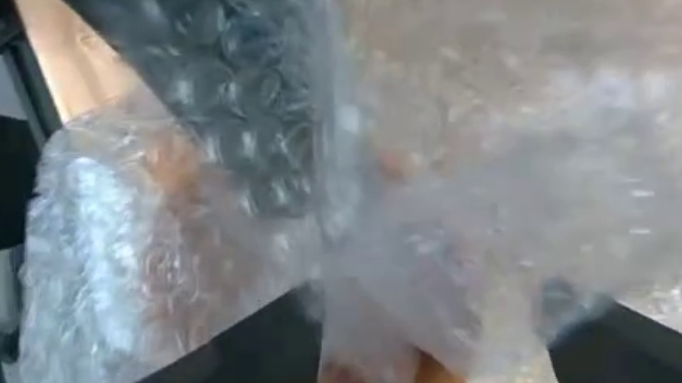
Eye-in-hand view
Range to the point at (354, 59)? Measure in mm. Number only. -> 216
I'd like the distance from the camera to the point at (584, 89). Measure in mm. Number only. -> 183
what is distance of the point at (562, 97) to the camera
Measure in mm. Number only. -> 186
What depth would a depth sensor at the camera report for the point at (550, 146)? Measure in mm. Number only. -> 187
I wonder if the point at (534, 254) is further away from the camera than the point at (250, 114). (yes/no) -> yes
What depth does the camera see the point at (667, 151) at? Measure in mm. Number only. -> 173
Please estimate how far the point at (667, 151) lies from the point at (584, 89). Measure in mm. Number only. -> 37
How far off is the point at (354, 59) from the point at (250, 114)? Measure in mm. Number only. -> 109
